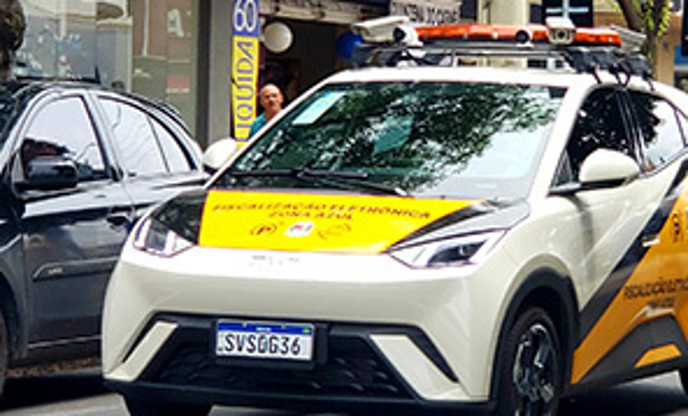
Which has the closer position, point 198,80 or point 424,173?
point 424,173

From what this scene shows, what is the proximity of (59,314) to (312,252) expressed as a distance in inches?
113

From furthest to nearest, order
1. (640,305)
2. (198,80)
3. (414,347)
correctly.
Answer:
(198,80), (640,305), (414,347)

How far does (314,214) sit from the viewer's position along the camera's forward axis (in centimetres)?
868

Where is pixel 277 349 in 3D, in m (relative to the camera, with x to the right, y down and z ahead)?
(-0.26, 0.56, 8.45)

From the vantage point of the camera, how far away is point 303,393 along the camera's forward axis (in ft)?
28.0

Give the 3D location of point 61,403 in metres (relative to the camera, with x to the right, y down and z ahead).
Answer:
(-1.48, 1.02, 11.27)

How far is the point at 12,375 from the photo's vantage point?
41.2ft

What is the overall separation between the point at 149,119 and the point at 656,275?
3509mm

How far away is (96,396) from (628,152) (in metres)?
3.38

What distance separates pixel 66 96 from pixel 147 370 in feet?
10.2

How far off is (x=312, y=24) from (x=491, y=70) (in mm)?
17340

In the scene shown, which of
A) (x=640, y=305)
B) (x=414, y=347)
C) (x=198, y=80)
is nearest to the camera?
(x=414, y=347)

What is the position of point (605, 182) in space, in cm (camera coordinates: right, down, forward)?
(117, -11, 955)

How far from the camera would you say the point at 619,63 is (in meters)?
10.4

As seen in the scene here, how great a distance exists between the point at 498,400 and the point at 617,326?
134cm

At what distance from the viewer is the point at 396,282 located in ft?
27.3

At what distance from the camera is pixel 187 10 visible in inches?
949

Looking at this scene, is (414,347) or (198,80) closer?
(414,347)

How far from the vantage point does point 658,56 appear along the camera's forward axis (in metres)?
35.8

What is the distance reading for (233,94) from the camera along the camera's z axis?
2463cm

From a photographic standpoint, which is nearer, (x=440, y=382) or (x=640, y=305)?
(x=440, y=382)

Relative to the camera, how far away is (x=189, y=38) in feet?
79.6
